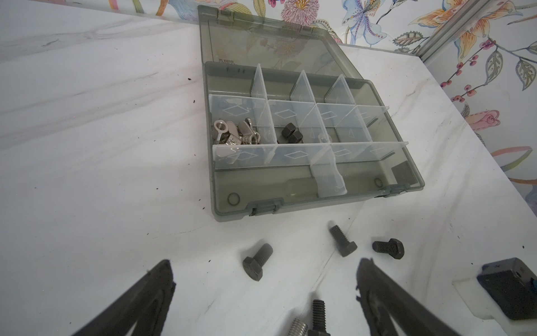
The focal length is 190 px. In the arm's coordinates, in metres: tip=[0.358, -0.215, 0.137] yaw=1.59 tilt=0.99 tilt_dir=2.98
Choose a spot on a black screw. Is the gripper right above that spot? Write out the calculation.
Black screw: at (257, 262)
Going straight down, the gripper lands at: (231, 272)
Error right in the image ≈ 0.024 m
Error up in the image ≈ 0.009 m
Image right, in the arm's axes = (cos(yaw), sin(yaw)) = (cos(1.59), sin(1.59)) = (-0.019, 1.000)
Image up, in the arm's axes = (-sin(yaw), cos(yaw)) = (-1.000, -0.019)
Move = error right * image right + error up * image up = 0.024 * (-0.019, 1.000) + 0.009 * (-1.000, -0.019) = (-0.009, 0.024) m
Goal = tip + move = (0.358, -0.215) + (-0.009, 0.024) = (0.349, -0.191) m
Distance to move = sqrt((-0.009)^2 + 0.024^2) = 0.026 m
Lined up (within 0.02 m)? 0.026 >= 0.02, so no
